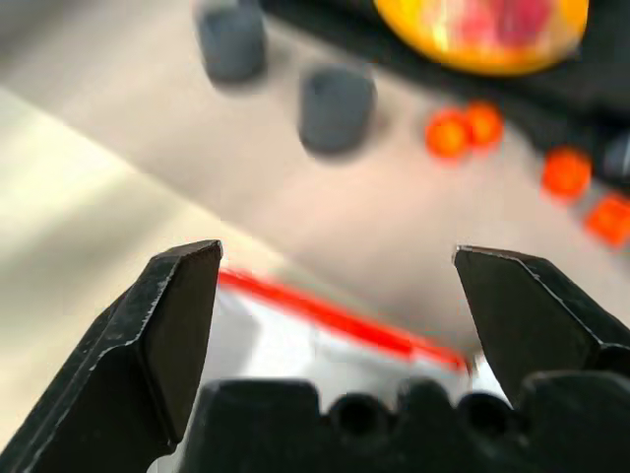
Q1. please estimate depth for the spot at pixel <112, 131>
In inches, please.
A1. Somewhere near 13.8 inches.

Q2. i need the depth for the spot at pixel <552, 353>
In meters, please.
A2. I'd say 0.067 meters.

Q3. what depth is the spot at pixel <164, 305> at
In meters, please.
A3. 0.066 meters.

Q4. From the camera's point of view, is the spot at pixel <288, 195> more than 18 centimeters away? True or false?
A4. True

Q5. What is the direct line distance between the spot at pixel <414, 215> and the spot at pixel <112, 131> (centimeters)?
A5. approx 27.9 centimeters

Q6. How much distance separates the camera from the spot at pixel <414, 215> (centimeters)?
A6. It's about 32.4 centimeters away.

